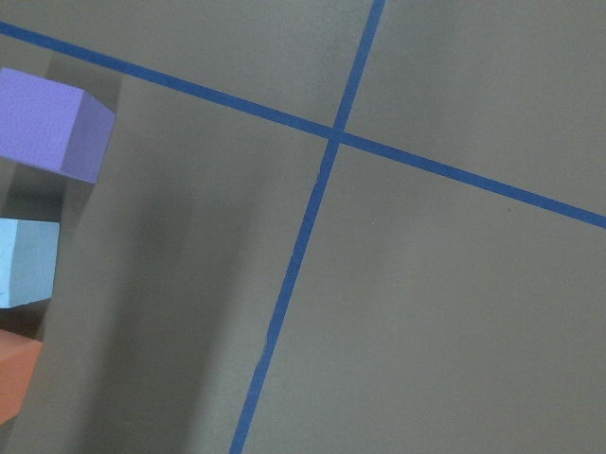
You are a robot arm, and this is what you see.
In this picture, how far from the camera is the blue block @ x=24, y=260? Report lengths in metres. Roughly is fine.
Close to 0.31 m.
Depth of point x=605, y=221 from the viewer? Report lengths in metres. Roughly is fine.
Its depth is about 0.39 m.
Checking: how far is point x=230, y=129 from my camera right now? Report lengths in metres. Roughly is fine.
I'd estimate 0.37 m.
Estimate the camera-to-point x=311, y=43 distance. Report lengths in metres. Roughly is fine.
Looks like 0.38 m.
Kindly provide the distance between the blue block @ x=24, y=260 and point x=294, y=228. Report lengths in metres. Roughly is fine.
It's about 0.20 m.
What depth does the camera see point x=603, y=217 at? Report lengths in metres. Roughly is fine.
It's 0.39 m away.
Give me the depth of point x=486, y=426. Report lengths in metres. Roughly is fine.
Roughly 0.37 m from the viewpoint.
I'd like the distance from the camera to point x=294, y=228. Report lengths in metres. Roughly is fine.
The camera is 0.37 m from point x=294, y=228.
